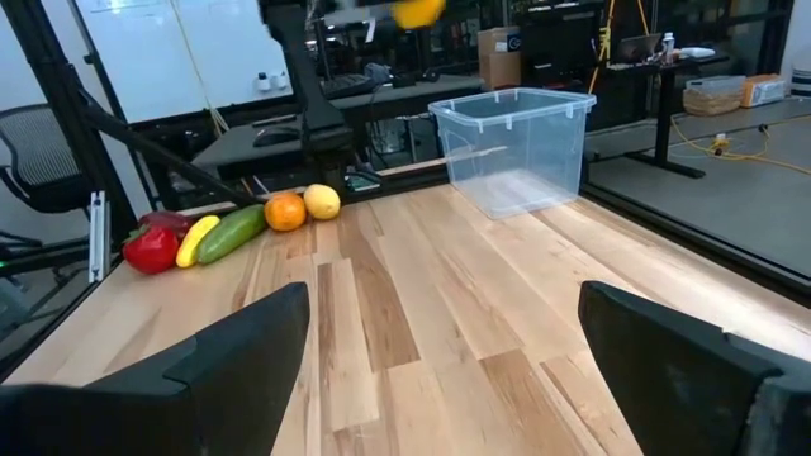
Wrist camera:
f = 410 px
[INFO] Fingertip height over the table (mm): 182
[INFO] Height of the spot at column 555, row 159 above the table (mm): 72
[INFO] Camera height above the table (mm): 244
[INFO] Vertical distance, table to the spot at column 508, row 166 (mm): 78
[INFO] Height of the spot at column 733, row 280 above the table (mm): 0
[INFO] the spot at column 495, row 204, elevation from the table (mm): 23
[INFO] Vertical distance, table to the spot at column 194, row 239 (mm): 35
